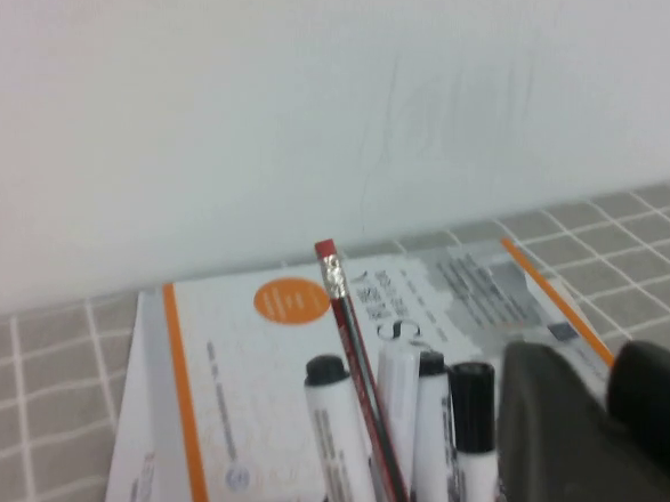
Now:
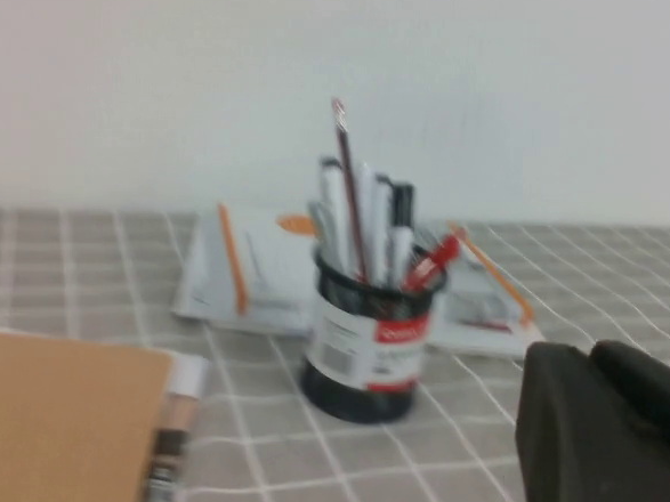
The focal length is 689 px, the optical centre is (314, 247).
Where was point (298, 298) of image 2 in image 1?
[298, 497]
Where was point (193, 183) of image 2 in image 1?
[125, 246]
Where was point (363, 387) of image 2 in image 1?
out of view
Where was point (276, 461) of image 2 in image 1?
out of view
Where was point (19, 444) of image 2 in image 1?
out of view
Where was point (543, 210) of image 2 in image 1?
[628, 179]
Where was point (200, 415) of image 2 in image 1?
out of view
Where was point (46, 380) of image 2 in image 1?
out of view
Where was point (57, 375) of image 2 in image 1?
out of view
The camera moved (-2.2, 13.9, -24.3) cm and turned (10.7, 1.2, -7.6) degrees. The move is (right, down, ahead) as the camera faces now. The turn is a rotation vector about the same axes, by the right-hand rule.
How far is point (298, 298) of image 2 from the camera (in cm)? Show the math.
Match in image 1: (298, 497)
Lens distortion: small
Without the rotation = (298, 497) rotated by (-10.7, -1.2, 7.6) degrees = (236, 649)
Shift in y = 649 − 298 = 351 px
Pixels from centre = 649 − 247 = 402 px
Depth = (focal length × move down − pixels from centre × move ahead) / shift = (689 × 13.9 − 402 × (-24.3)) / 351 = (9577.1 − (-9768.6)) / 351 = 19345.7 / 351 = 55.1 cm
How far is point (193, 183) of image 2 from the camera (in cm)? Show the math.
Match in image 1: (125, 246)
Lens distortion: small
Without the rotation = (125, 246) rotated by (-10.7, -1.2, 7.6) degrees = (100, 349)
Shift in y = 349 − 183 = 166 px
Pixels from centre = 349 − 247 = 102 px
Depth = (focal length × move down − pixels from centre × move ahead) / shift = (689 × 13.9 − 102 × (-24.3)) / 166 = (9577.1 − (-2478.6)) / 166 = 12055.7 / 166 = 72.6 cm
